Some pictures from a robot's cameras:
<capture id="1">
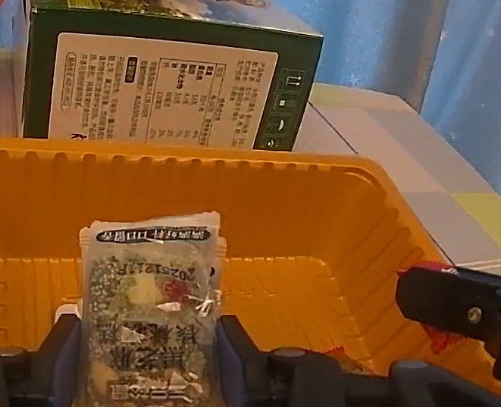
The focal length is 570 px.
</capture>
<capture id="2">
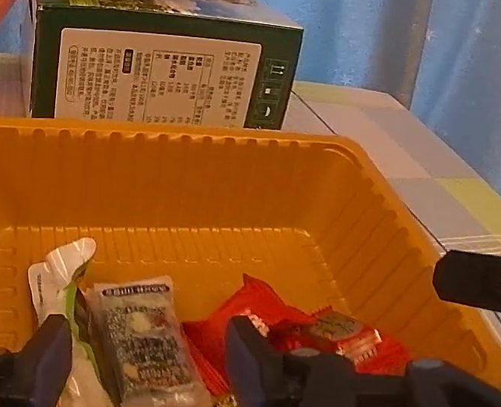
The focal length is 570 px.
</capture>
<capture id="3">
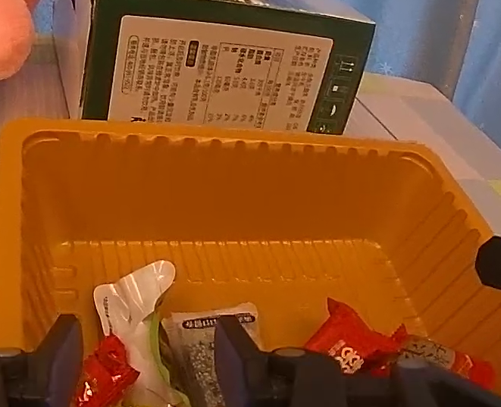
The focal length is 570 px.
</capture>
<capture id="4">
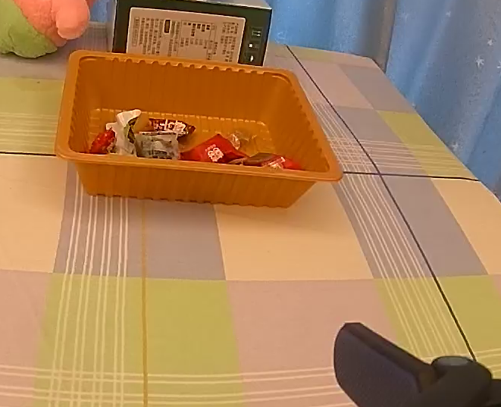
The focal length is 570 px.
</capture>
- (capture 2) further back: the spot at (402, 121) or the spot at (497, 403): The spot at (402, 121)
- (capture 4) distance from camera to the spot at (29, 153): 56.8 cm
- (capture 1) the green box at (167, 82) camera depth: 36.7 cm
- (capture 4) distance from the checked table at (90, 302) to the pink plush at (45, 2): 46.1 cm
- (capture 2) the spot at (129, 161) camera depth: 34.3 cm
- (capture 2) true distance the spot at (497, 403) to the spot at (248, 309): 21.9 cm
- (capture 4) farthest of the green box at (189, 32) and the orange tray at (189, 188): The green box
